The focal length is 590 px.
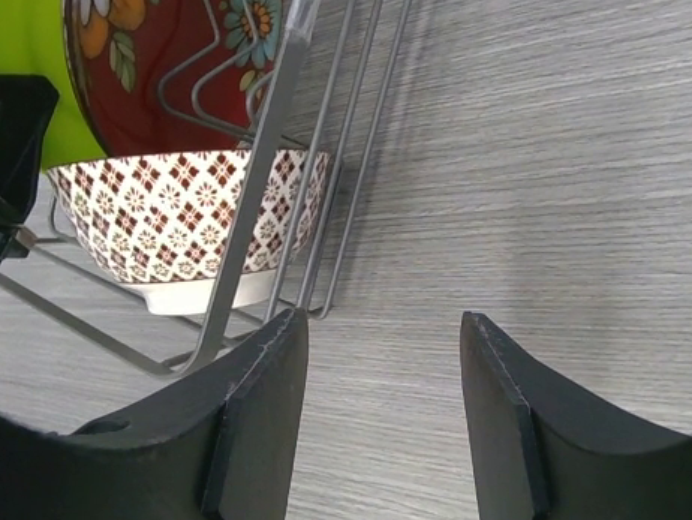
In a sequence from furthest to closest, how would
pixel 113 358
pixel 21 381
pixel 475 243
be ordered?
pixel 21 381
pixel 113 358
pixel 475 243

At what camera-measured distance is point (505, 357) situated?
107mm

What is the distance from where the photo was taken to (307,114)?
33.5 cm

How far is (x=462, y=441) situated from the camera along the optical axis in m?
0.263

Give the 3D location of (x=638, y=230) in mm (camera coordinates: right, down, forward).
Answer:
(118, -12, 227)

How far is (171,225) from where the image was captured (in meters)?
0.210

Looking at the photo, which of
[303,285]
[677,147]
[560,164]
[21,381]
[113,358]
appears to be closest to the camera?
[677,147]

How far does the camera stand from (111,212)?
211 mm

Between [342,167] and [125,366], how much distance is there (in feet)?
0.705

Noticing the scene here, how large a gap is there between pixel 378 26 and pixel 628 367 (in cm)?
21.2

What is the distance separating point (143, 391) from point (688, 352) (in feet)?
1.071

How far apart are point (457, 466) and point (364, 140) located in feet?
0.555

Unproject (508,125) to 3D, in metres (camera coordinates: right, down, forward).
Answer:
(0.075, -0.062, 0.263)

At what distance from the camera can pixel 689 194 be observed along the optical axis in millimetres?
217

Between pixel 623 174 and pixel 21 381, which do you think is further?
pixel 21 381

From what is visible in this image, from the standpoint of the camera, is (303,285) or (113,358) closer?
(303,285)

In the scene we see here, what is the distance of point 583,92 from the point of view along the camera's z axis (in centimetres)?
24.5

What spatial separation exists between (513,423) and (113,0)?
0.761 ft

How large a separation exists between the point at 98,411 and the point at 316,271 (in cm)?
21.4

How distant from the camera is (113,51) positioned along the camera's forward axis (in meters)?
0.243

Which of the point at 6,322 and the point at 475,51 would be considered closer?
the point at 475,51

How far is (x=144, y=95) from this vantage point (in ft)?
0.839

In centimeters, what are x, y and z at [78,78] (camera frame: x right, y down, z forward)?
(-10.3, -7.0, 23.4)
